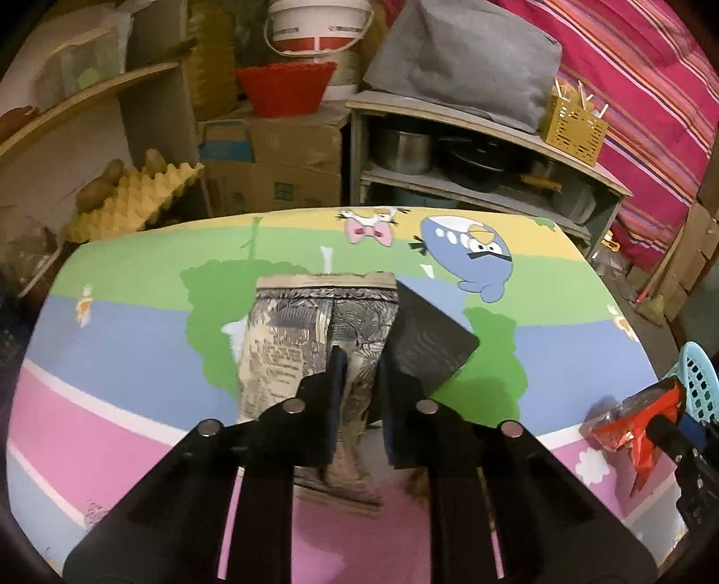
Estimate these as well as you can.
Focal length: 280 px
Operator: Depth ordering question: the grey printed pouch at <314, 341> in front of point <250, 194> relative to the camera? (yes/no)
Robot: Yes
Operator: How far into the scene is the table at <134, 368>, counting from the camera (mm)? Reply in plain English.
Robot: The table at <134, 368> lies at roughly 156 mm from the camera.
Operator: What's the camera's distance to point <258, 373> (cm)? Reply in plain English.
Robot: The distance between the lens and point <258, 373> is 12.4 cm.
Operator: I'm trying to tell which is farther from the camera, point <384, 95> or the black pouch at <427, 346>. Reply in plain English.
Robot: From the camera's viewpoint, the farther of point <384, 95> and the black pouch at <427, 346> is point <384, 95>.
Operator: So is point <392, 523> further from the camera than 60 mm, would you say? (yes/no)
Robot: Yes
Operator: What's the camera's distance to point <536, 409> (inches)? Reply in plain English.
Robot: The distance from the camera to point <536, 409> is 6.2 in.
